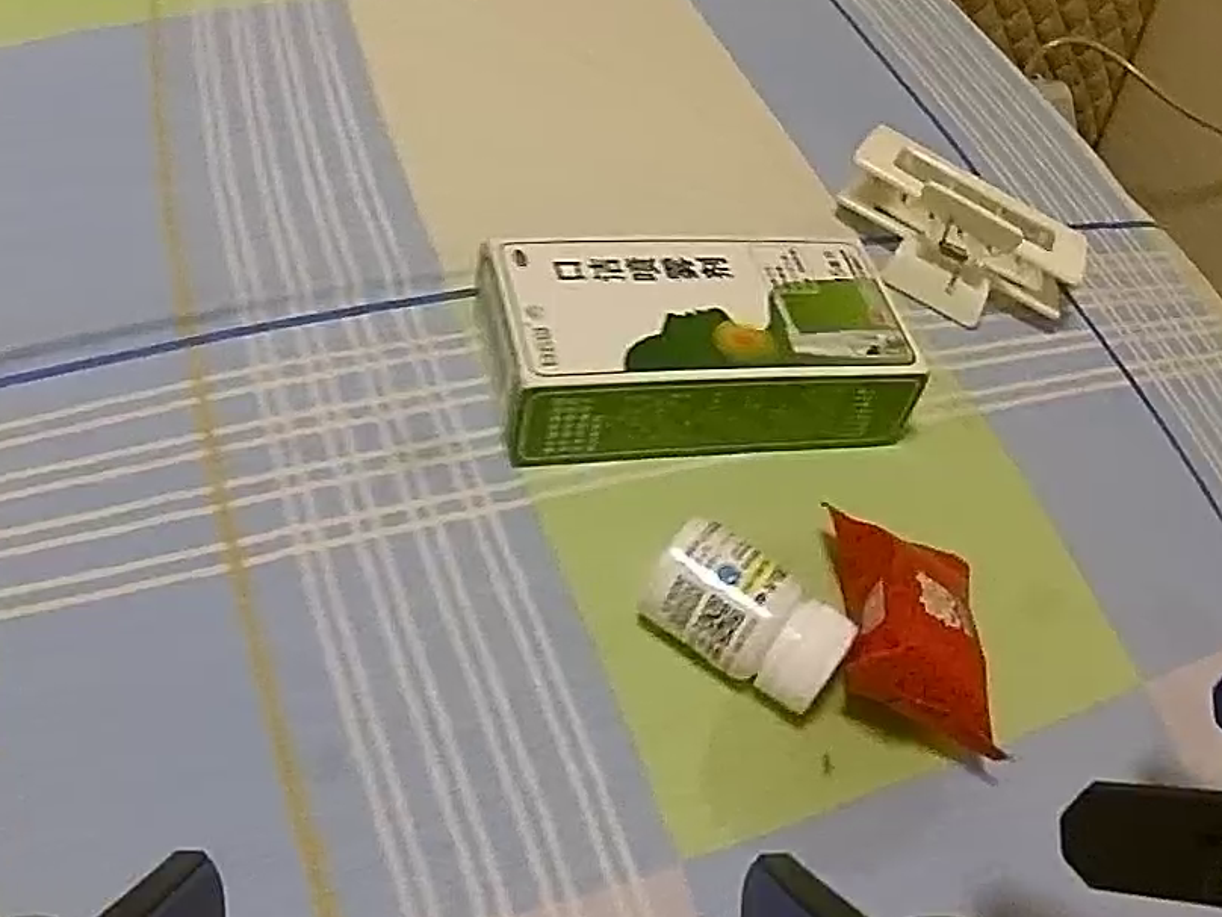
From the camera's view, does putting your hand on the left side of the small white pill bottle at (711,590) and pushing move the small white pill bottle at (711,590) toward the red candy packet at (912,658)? yes
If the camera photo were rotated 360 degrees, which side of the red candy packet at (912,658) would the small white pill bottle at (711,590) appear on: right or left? left
